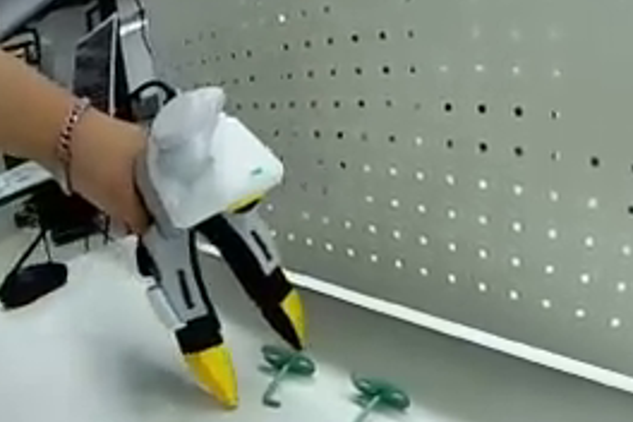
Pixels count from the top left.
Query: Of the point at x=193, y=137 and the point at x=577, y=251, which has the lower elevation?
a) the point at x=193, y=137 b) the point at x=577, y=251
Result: b) the point at x=577, y=251
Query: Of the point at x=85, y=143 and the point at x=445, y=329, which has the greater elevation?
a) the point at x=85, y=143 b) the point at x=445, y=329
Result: a) the point at x=85, y=143
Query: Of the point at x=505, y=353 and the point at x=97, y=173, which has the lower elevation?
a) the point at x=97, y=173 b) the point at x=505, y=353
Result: b) the point at x=505, y=353
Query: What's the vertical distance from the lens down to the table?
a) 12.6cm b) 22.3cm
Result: b) 22.3cm
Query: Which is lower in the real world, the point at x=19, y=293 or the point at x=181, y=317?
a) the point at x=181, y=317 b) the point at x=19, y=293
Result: b) the point at x=19, y=293
